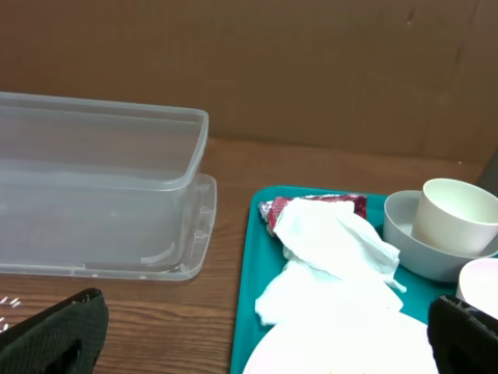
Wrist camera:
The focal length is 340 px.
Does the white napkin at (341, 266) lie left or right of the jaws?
right
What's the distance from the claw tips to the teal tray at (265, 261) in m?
approximately 0.254 metres
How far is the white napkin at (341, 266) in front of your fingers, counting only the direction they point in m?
approximately 0.183 metres
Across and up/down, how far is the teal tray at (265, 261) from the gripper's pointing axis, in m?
left by 0.005 metres and down by 0.147 metres
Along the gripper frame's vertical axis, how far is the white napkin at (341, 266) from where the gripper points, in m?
down by 0.134 metres
